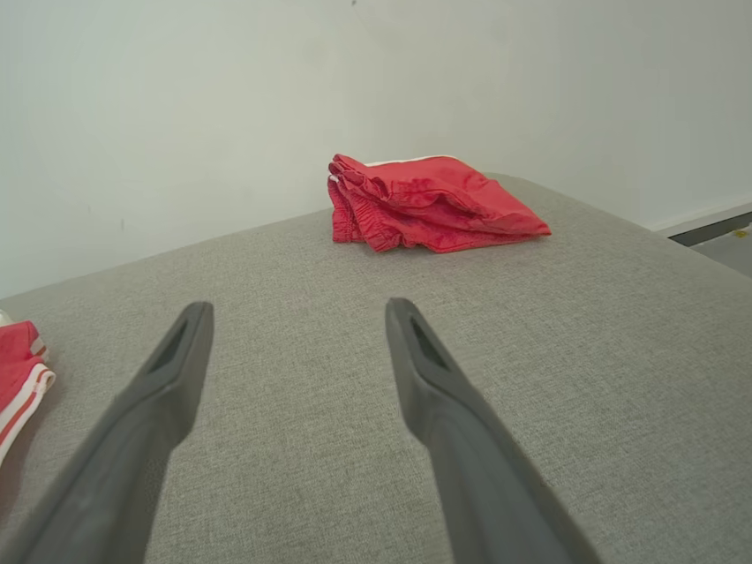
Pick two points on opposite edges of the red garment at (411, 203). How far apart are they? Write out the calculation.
Actual size ~ 16.5 cm
Edge pixels: (332, 202), (525, 206)
Size in the image = sqrt((525 - 332)**2 + (206 - 202)**2) = 193 px
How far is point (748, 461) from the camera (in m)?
0.175
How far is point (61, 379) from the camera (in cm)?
29.5
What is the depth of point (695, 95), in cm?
68.7
